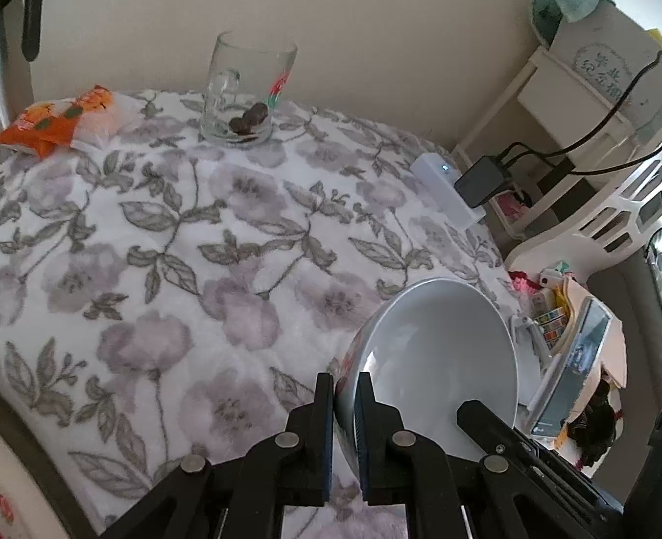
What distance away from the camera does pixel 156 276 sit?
195 millimetres

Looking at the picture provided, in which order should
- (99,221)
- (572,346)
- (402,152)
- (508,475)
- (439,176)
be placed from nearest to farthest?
1. (508,475)
2. (99,221)
3. (572,346)
4. (439,176)
5. (402,152)

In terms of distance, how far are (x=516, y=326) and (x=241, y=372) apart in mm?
315

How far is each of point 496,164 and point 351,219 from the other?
0.195 meters

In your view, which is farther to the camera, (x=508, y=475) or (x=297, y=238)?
(x=297, y=238)

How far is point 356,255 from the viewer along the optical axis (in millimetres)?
273

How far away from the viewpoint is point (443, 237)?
1.127ft

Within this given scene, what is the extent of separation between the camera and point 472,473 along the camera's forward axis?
0.203ft

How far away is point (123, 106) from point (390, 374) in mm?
362

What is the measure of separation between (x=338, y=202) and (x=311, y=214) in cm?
3.9

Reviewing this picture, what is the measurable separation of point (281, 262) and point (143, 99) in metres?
0.302

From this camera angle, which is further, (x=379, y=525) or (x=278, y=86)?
(x=278, y=86)

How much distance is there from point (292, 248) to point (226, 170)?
10.6 cm

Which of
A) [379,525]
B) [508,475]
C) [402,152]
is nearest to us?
[508,475]

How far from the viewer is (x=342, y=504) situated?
0.158m

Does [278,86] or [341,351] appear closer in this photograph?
[341,351]

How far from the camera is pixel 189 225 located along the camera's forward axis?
8.86 inches

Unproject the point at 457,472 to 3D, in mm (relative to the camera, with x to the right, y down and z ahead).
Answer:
(35, 54, 63)

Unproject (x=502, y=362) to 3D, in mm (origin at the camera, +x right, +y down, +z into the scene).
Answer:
(100, 51, 148)

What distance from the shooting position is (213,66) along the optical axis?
0.223m

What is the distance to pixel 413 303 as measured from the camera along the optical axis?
149 millimetres

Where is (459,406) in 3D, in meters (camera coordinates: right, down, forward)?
(0.076, 0.079, 0.153)

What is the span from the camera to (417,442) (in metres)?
0.071
